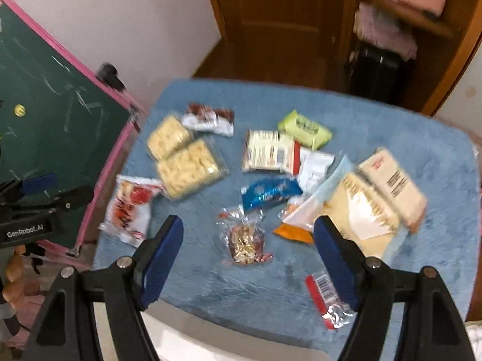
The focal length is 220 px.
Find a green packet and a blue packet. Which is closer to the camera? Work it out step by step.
Green packet: pixel (304, 127), depth ≈ 31.4 cm
Blue packet: pixel (271, 193), depth ≈ 27.1 cm
Comparison: 27.1 < 31.4
Closer: blue packet
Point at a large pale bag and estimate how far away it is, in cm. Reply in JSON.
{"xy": [364, 210], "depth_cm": 23.3}
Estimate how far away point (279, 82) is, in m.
1.254
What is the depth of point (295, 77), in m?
1.254
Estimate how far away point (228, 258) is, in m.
0.270
